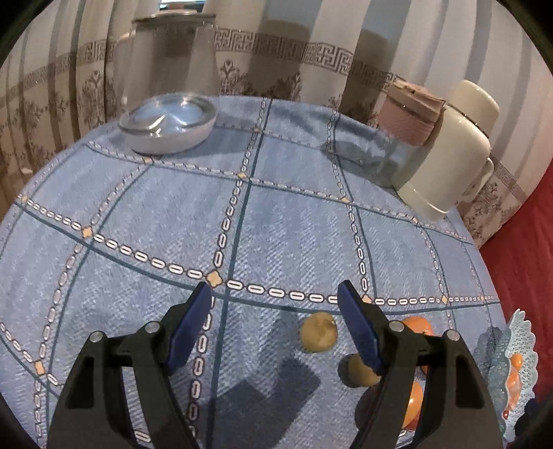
<question>distance camera the spot at pixel (272,48)</question>
<answer>The distance from the camera to the spot at pixel (272,48) is 31.9 centimetres.</answer>
<question>how much further back is the spot at pixel (356,194) compared to the spot at pixel (138,229)</question>
<answer>The depth gap between the spot at pixel (138,229) and the farther spot at pixel (356,194) is 11.2 centimetres.</answer>
<question>How far into the scene is the spot at pixel (146,99), counting from the camera?</question>
<answer>In camera coordinates, the spot at pixel (146,99) has a depth of 24.0 centimetres.</answer>
<question>How far away does the spot at pixel (126,165) sit from the point where this was shot?</question>
<answer>From the viewpoint of this photo, the spot at pixel (126,165) is 20.6 centimetres away.</answer>
<question>Please tell me the depth of the spot at pixel (259,137) as seen from the camera.</question>
<answer>Relative to the camera, the spot at pixel (259,137) sits at a depth of 30.6 centimetres.</answer>
